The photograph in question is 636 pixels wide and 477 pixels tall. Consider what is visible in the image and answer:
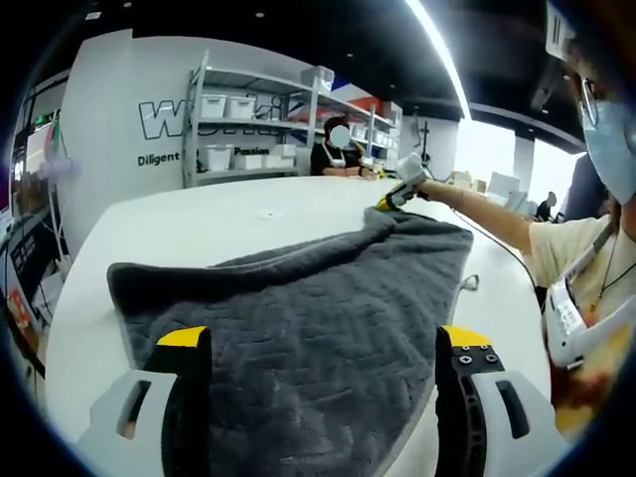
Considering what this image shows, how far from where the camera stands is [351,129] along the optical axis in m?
3.265

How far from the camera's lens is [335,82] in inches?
130.36

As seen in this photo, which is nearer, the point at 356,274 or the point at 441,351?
the point at 441,351

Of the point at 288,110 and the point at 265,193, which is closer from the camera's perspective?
the point at 265,193

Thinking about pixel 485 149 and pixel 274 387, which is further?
pixel 485 149

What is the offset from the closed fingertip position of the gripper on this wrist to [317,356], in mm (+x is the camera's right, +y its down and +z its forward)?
(-1, 43, 23)

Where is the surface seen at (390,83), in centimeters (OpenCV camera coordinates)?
(153.3, -343.8, 360.3)

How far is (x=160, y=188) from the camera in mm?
1869

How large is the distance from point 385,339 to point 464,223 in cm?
64.2

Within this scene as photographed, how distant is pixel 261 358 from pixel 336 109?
406.4cm

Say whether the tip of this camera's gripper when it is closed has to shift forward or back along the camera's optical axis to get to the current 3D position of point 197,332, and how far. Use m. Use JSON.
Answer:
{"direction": "back", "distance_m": 0.032}

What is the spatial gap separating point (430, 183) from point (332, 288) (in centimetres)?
43.9

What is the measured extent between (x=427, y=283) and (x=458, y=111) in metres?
6.482

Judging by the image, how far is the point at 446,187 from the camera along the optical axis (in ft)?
1.568

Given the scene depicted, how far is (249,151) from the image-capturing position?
8.655 feet

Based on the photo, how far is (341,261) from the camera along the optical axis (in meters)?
0.289

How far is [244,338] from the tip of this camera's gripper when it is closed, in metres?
0.076

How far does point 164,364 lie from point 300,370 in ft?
0.324

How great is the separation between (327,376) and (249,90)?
3.131 metres

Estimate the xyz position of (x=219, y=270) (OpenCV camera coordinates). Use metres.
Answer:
(-0.105, 0.034, 0.196)

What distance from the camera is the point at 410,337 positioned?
0.549ft

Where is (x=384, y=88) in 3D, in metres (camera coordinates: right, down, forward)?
(1.476, -3.510, 3.902)

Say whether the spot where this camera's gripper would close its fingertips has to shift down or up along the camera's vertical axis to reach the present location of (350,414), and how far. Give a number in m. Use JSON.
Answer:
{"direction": "down", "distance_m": 0.064}

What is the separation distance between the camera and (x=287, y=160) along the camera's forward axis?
2.498m

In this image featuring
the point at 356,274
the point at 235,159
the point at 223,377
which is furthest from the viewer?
the point at 235,159

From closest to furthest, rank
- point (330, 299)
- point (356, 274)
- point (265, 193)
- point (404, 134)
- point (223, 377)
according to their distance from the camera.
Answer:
point (223, 377)
point (330, 299)
point (356, 274)
point (265, 193)
point (404, 134)

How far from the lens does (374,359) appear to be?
14.5cm
